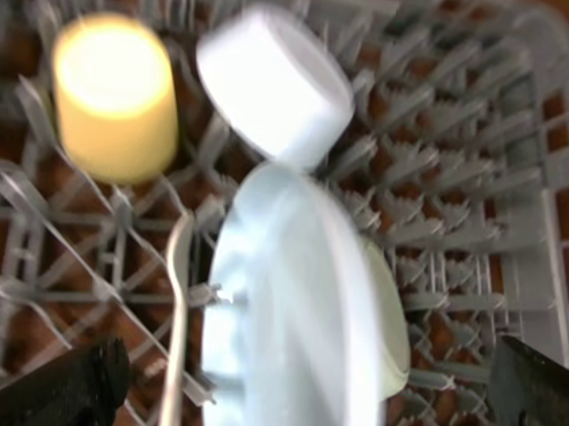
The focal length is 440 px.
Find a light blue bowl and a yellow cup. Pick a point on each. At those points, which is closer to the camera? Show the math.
Light blue bowl: pixel (272, 291), depth ≈ 26.0 cm
Yellow cup: pixel (115, 95), depth ≈ 22.7 cm
Depths: 22.7 < 26.0
Answer: yellow cup
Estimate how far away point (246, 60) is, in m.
0.263
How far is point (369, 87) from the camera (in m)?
0.367
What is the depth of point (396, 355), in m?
0.266
